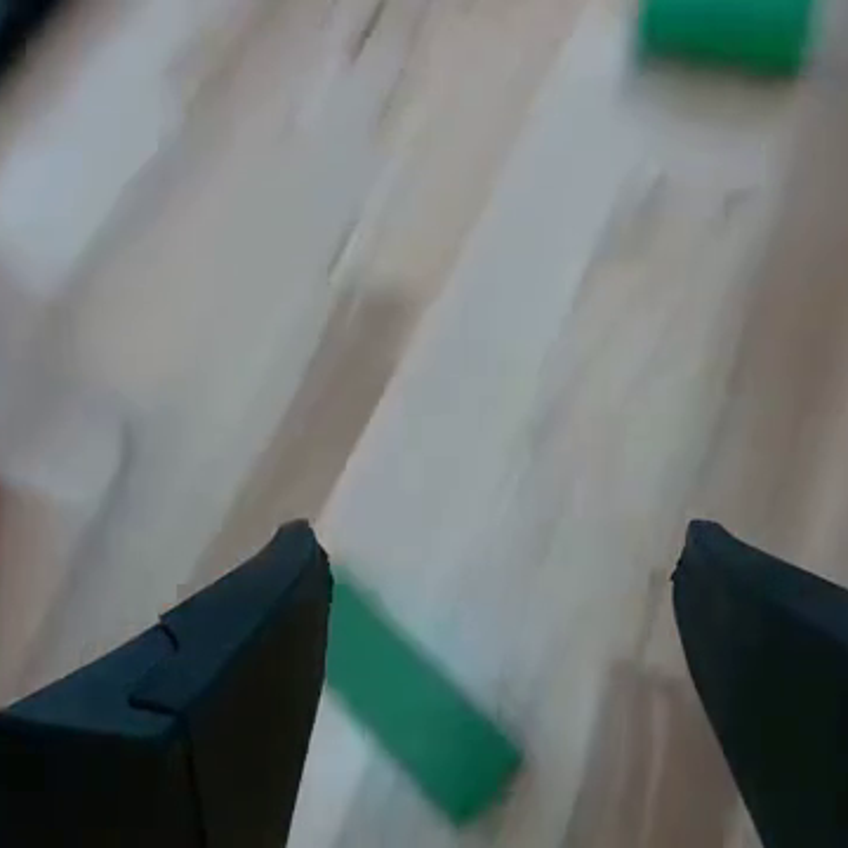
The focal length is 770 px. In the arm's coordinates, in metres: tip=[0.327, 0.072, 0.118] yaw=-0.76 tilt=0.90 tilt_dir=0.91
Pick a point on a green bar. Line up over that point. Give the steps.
Green bar: pixel (418, 707)
Going straight down, the gripper lands at: (523, 711)
Offset right in the picture ≈ -0.026 m
Offset up in the picture ≈ -0.001 m
Picture right, in the arm's axes = (cos(yaw), sin(yaw)) = (cos(-0.76), sin(-0.76)) = (0.725, -0.689)
Picture up, in the arm's axes = (-sin(yaw), cos(yaw)) = (0.689, 0.725)
Move = offset right × picture right + offset up × picture up = -0.026 × (0.725, -0.689) + (-0.001) × (0.689, 0.725) = (-0.020, 0.017) m
New position = tip + move = (0.327, 0.072) + (-0.020, 0.017) = (0.307, 0.089) m
Length of the move = √((-0.020)² + 0.017²) = 0.026 m
Lined up before the move (within 0.02 m)? 0.026 ≥ 0.02, so no
